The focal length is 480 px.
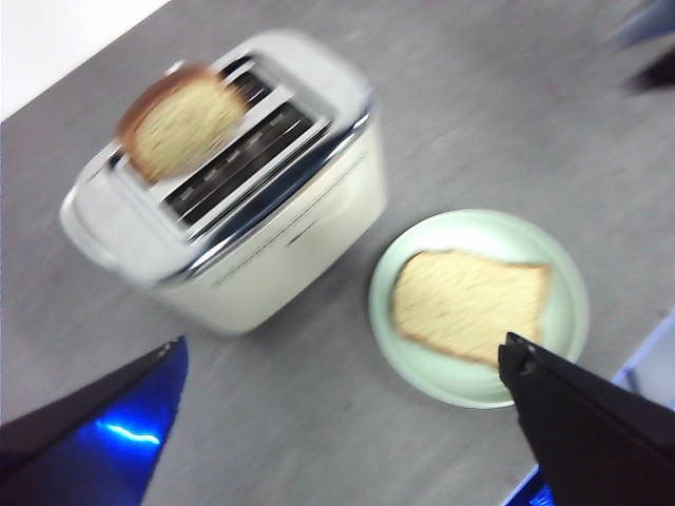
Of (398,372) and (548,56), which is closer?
(398,372)

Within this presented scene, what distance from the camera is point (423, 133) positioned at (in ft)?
1.886

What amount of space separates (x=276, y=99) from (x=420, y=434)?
1.079ft

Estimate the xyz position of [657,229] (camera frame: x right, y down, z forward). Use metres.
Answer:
(0.317, -0.025, 0.489)

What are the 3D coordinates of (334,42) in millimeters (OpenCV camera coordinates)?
(-15, -286, 652)

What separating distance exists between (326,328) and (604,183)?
13.21 inches

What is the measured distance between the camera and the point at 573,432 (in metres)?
0.100

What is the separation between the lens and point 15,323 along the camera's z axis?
1.850 ft

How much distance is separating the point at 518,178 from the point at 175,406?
48.8 centimetres

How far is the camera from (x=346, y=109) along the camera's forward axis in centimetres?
37.9

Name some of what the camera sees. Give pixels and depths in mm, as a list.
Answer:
- table [475,95]: 584 mm

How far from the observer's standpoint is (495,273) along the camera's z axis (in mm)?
484

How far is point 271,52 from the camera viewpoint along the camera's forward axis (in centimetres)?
41.6

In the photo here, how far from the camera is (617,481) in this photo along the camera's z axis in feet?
0.286

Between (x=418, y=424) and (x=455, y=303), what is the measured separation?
0.399 ft

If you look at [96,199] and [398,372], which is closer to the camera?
[96,199]

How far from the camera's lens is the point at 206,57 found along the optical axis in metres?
0.674
